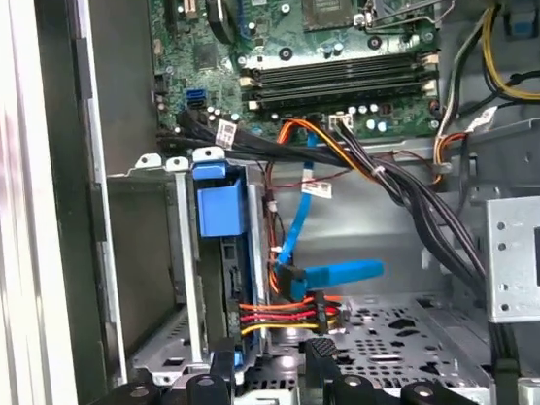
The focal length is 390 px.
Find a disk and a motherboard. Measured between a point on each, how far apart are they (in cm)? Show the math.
Disk: pixel (221, 214), depth ≈ 21.0 cm
Motherboard: pixel (327, 28), depth ≈ 33.2 cm
Gap in the image plane ≈ 17.9 cm
Depth gap = 33.2 − 21.0 = 12.2 cm
Straight-line distance = √(gap in the image plane² + depth gap²) = √(17.9² + 12.2²) = 21.7 cm
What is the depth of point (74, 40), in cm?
20.2
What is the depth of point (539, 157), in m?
0.199
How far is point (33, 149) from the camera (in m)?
0.399
